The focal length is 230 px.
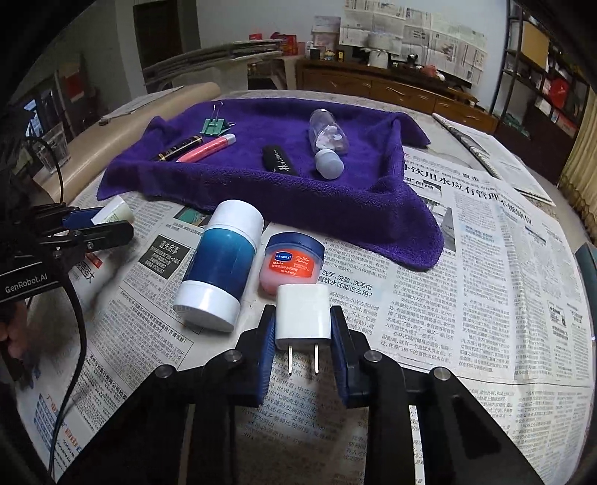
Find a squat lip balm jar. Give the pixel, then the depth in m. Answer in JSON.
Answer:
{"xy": [292, 262], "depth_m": 0.129}

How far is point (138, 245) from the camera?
0.536ft

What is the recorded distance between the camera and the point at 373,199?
0.136 m

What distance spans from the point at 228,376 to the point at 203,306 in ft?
0.134

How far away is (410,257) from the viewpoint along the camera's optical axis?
0.493 feet

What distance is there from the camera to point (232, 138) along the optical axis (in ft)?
0.816

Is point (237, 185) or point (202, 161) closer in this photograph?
point (237, 185)

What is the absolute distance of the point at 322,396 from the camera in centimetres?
10.2

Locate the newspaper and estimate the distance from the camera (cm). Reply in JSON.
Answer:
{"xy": [485, 268], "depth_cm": 14.6}

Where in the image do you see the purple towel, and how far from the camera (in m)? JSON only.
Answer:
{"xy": [336, 209], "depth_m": 0.148}

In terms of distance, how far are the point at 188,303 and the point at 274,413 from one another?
0.229 ft

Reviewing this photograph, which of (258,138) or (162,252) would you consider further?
(258,138)

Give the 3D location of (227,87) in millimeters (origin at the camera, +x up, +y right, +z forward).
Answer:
(1123, -503, 1177)

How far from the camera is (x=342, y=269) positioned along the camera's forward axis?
149 millimetres

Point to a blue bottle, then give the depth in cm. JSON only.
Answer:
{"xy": [219, 266], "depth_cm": 11.2}

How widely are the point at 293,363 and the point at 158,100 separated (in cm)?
63.4

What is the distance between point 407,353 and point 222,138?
28.7cm

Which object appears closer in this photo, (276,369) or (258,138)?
(276,369)

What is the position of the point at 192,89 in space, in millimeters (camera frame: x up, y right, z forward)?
(420, -281, 422)

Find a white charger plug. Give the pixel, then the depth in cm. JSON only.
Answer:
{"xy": [303, 313], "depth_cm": 10.5}

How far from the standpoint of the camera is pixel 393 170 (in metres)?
0.160

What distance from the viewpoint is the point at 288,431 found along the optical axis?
0.297 feet
